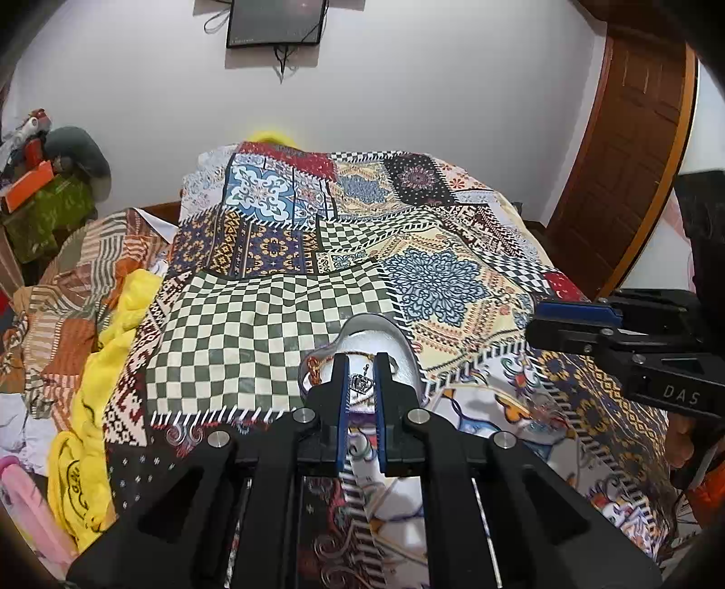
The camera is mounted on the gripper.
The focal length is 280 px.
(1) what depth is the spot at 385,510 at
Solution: 0.149 metres
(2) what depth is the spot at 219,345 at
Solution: 0.228 metres
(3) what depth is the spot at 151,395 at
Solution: 0.189 metres
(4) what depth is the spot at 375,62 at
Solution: 0.961 metres
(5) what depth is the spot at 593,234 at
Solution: 1.396 metres
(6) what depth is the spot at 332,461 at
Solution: 0.067 metres
